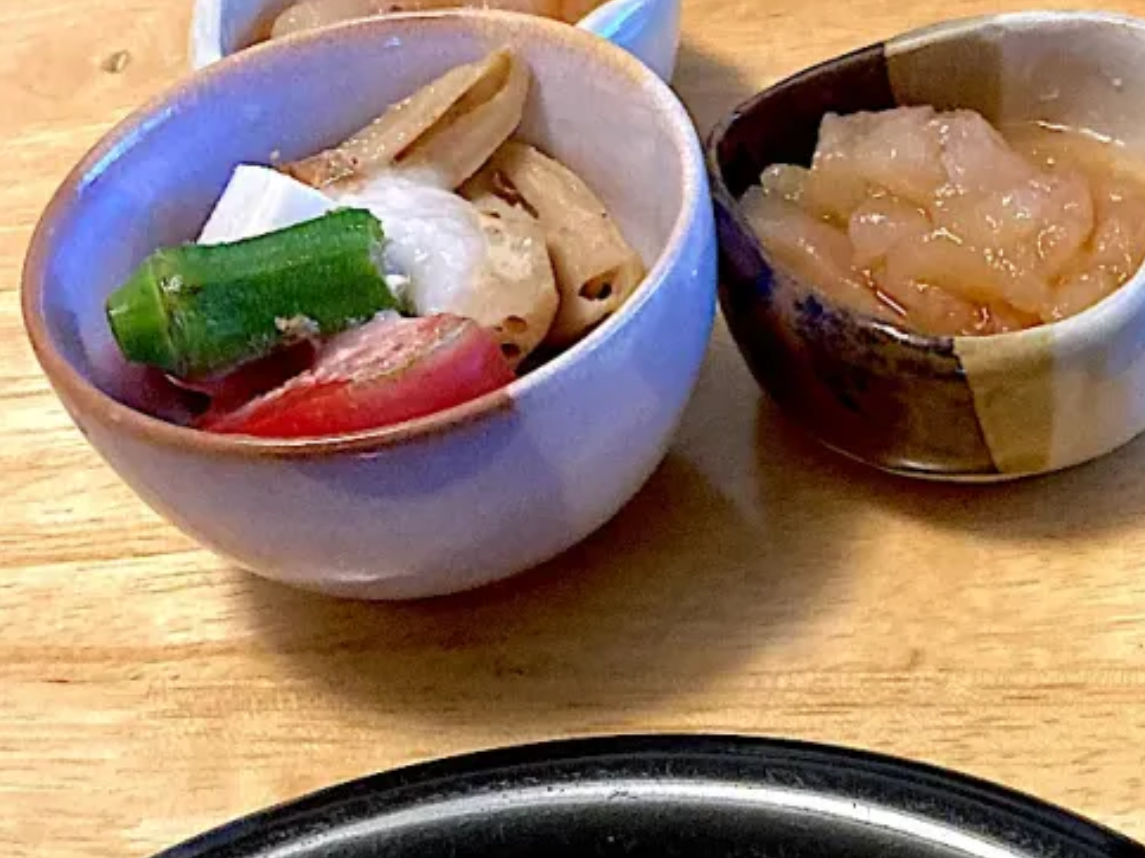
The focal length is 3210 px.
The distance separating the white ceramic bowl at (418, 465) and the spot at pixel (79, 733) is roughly 71 millimetres.
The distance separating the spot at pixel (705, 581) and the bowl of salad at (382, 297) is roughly 63 millimetres.
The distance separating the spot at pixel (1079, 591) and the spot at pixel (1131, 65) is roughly 87 millimetres.
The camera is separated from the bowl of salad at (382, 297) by 447 millimetres.
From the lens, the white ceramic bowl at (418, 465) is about 430 millimetres away.
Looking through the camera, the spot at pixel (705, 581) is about 472 millimetres away.
